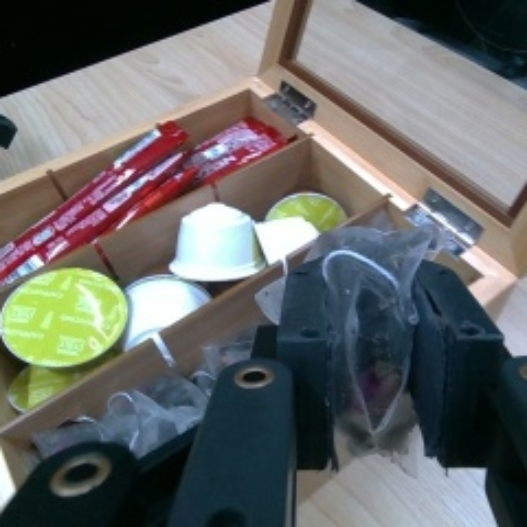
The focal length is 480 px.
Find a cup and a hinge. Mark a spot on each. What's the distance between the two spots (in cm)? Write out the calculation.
Cup: pixel (218, 258), depth ≈ 24.6 cm
Hinge: pixel (435, 211), depth ≈ 25.2 cm
Offset across the image ≈ 11.6 cm
Depth offset = 25.2 − 24.6 = 0.6 cm
Distance = √(offset across the image² + depth offset²) = √(11.6² + 0.6²) = 11.6 cm
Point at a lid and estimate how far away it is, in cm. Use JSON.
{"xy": [512, 159], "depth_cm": 23.5}
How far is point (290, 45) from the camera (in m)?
0.310
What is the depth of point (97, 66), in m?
0.484
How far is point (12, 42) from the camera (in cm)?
120.0
